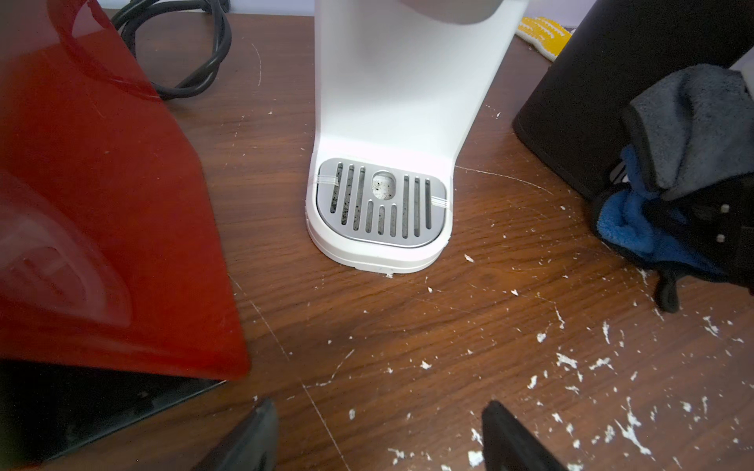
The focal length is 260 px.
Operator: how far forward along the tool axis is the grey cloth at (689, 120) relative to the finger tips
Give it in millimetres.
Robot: 159 mm
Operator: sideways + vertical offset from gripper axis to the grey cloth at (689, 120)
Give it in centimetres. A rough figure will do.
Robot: 24 cm to the right, 8 cm up
